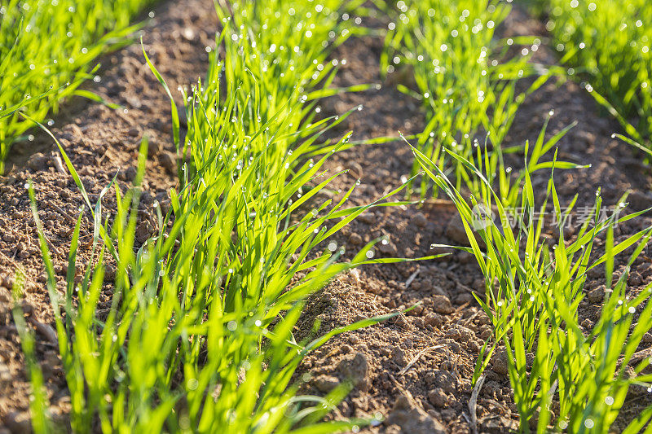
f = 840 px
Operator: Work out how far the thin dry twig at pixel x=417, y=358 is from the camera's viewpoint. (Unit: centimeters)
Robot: I'd say 56.9cm.
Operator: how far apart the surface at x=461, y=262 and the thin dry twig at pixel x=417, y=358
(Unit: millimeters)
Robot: About 152mm apart.
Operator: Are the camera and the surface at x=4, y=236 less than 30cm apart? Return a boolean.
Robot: False
